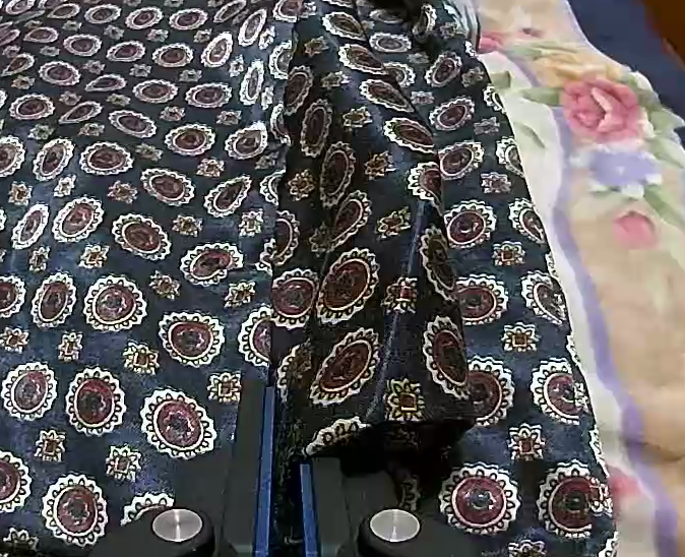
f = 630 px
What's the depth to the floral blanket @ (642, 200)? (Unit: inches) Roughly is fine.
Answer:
approx. 23 in
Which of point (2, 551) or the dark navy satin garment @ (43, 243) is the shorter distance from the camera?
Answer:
point (2, 551)
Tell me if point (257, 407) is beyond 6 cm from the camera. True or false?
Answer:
true
